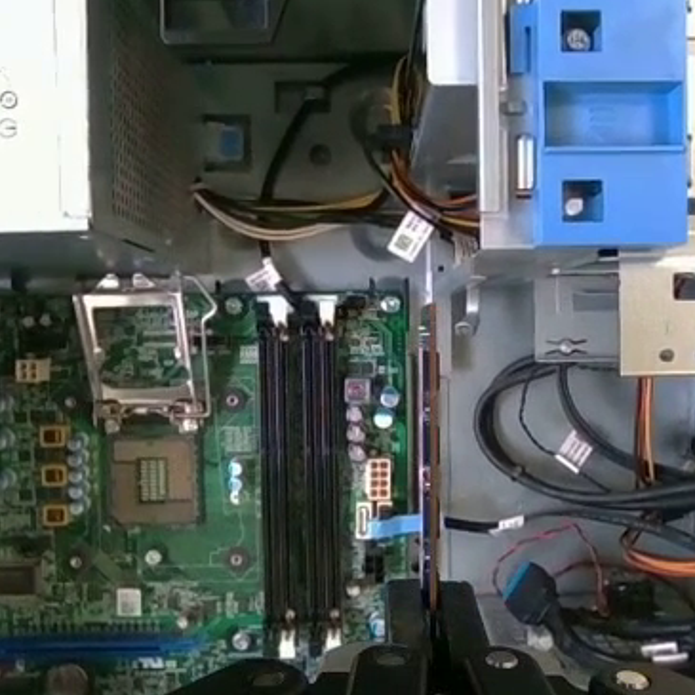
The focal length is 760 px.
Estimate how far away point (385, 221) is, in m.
0.345
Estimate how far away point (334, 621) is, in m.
0.347
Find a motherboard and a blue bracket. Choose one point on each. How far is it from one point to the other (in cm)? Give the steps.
Motherboard: pixel (92, 562), depth ≈ 35.2 cm
Blue bracket: pixel (598, 39), depth ≈ 19.3 cm
Offset across the image ≈ 25.9 cm
Depth offset = 35.2 - 19.3 = 15.9 cm
Distance = √(offset across the image² + depth offset²) = √(25.9² + 15.9²) = 30.4 cm
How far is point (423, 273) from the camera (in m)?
0.356
